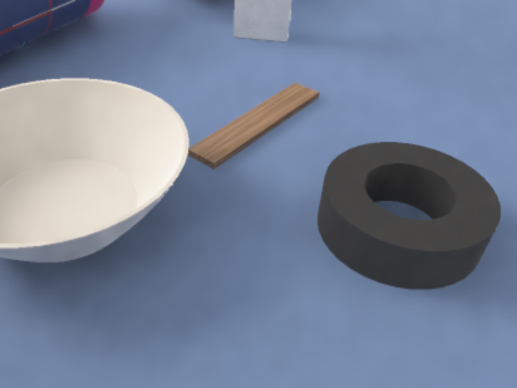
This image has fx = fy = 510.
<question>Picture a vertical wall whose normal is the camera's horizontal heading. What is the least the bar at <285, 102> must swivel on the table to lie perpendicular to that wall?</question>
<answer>35 degrees</answer>
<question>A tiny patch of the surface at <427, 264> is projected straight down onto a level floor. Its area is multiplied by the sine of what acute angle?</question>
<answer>0 degrees</answer>
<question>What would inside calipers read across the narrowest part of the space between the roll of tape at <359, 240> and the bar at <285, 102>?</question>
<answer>47 millimeters</answer>
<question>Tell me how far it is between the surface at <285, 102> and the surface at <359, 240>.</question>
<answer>111 millimeters</answer>
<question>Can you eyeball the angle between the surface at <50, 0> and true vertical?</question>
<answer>7 degrees</answer>
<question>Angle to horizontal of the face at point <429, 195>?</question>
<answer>90 degrees</answer>
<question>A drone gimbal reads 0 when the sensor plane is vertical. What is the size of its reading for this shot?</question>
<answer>40 degrees</answer>
